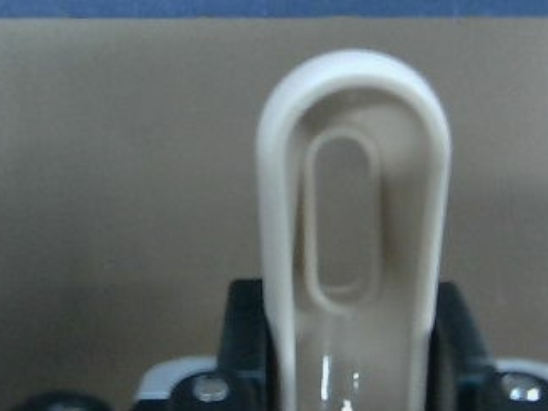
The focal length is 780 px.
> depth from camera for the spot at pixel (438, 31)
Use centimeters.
Close to 21.6cm.
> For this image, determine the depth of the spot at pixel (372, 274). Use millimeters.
Around 157mm.
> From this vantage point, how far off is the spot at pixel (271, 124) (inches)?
The camera is 5.1in from the spot at pixel (271, 124).
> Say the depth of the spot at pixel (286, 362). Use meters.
0.140m or so.
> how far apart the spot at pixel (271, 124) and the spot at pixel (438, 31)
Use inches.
About 4.1in apart.
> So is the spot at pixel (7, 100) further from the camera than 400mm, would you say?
no
